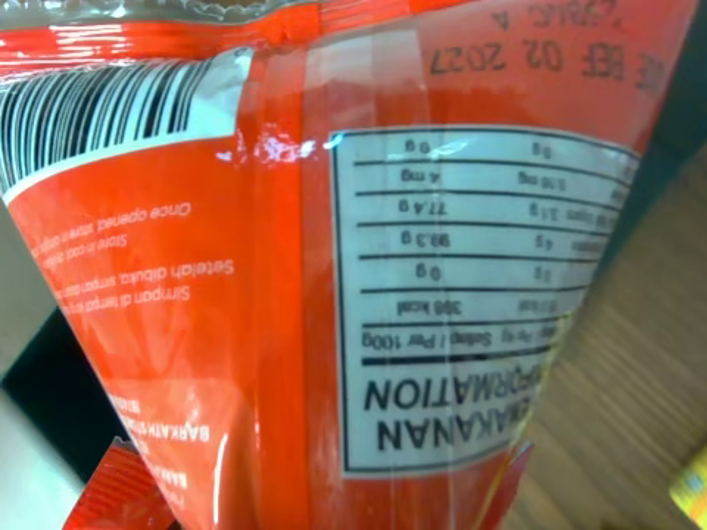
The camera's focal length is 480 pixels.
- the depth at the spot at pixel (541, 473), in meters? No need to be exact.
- 0.29 meters
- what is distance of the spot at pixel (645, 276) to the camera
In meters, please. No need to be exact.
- 0.28 meters
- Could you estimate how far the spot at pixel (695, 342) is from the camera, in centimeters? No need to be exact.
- 27 centimeters
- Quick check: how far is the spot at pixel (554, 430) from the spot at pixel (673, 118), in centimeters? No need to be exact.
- 18 centimeters
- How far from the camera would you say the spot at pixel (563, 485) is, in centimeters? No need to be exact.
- 29 centimeters
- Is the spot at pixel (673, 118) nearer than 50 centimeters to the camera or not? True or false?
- True
